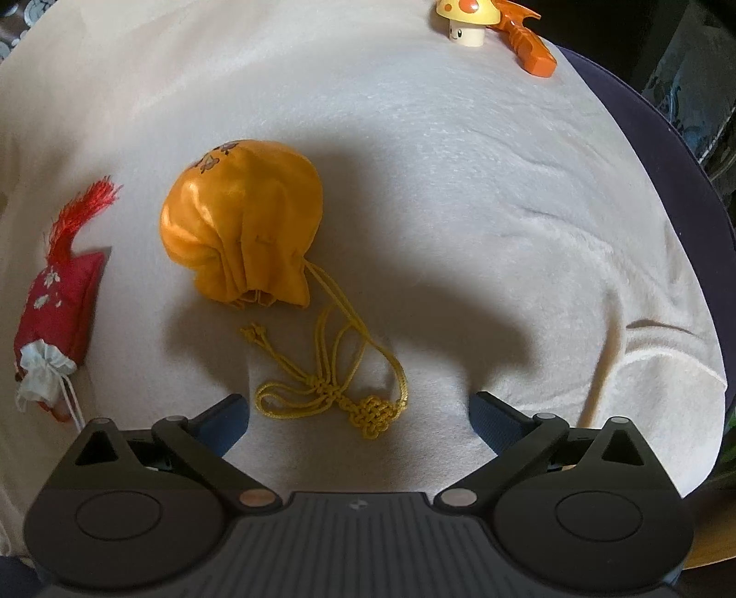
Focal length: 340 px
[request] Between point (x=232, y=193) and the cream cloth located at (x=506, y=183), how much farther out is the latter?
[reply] About 5.1 centimetres.
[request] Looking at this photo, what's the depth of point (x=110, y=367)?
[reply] About 15.6 centimetres.
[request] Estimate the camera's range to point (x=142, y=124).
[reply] About 21.1 centimetres.
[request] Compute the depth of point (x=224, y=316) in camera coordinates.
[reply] About 16.0 centimetres.
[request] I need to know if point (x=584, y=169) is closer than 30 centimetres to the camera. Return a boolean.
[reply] True
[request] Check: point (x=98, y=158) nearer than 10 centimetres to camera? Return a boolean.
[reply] False
